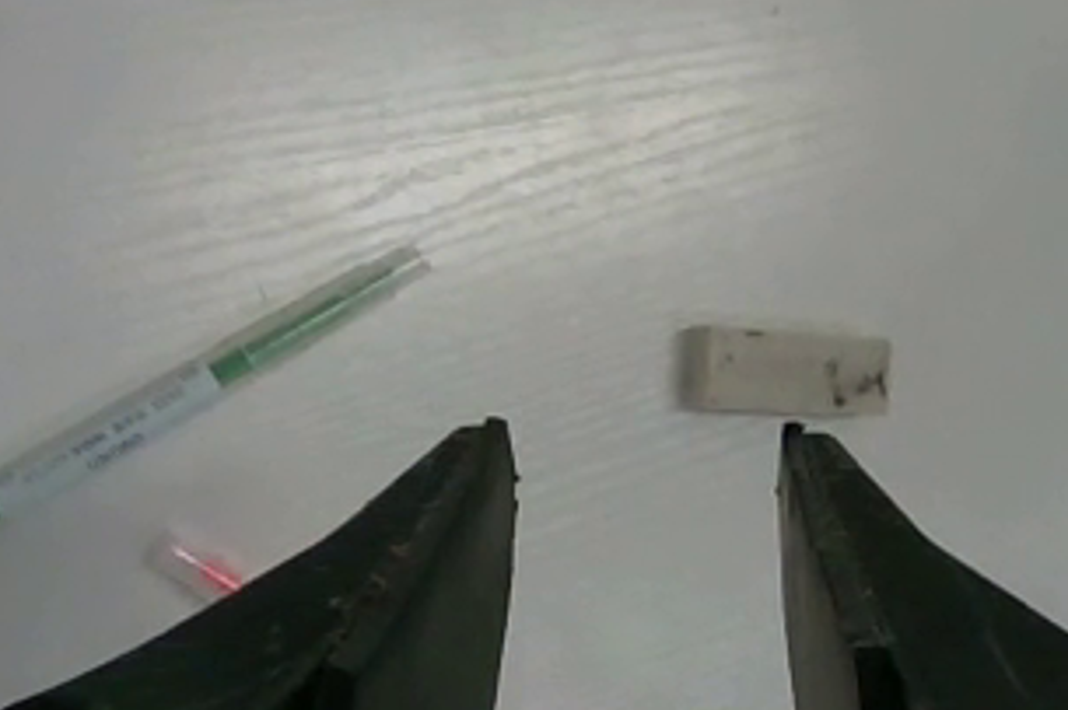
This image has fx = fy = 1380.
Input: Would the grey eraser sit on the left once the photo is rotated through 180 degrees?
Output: yes
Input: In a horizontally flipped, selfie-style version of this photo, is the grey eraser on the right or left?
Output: left
